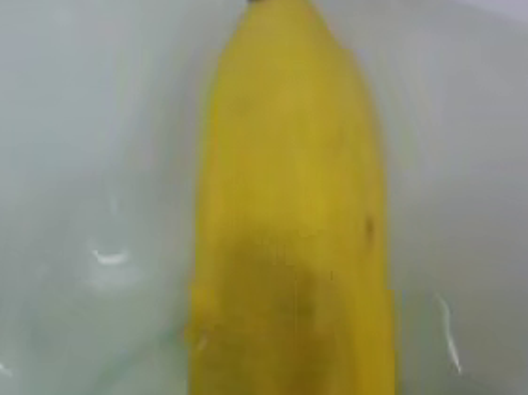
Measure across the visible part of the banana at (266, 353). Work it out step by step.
True size ≈ 4.0 cm
Opposite edges: (186, 345), (397, 368)
Size in the image = √((397 − 186)² + (368 − 345)²) = 212 px
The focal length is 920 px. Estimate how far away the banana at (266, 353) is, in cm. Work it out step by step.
Depth = focal length × true size ÷ size in the image = 920 × 4.0 ÷ 212 = 17.4 cm
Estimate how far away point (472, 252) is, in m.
0.202
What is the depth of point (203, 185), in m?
0.170
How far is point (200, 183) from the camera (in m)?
0.172
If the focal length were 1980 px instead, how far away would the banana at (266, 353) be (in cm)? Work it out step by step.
Depth = focal length × true size ÷ size in the image = 1980 × 4.0 ÷ 212 = 37.4 cm
